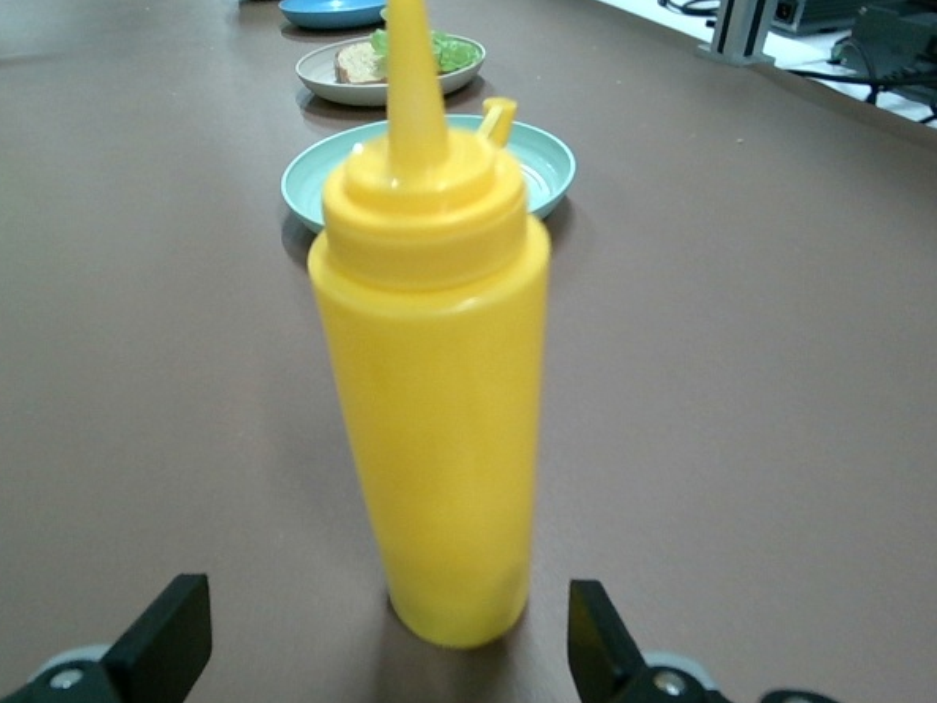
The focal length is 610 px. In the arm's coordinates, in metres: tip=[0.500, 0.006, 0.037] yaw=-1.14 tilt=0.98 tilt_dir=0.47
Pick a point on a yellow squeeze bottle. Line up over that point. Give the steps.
Yellow squeeze bottle: pixel (428, 256)
Where the gripper would land: (411, 662)
Offset right in the image ≈ 0.017 m
Offset up in the image ≈ 0.003 m
Image right, in the arm's axes = (cos(yaw), sin(yaw)) = (cos(-1.14), sin(-1.14)) = (0.418, -0.909)
Image up, in the arm's axes = (-sin(yaw), cos(yaw)) = (0.909, 0.418)
Move = offset right × image right + offset up × image up = 0.017 × (0.418, -0.909) + 0.003 × (0.909, 0.418) = (0.010, -0.014) m
New position = tip + move = (0.500, 0.006) + (0.010, -0.014) = (0.510, -0.008) m
Length of the move = √(0.010² + (-0.014)²) = 0.017 m
Already lined up (within 0.02 m)? 0.017 < 0.02, so yes
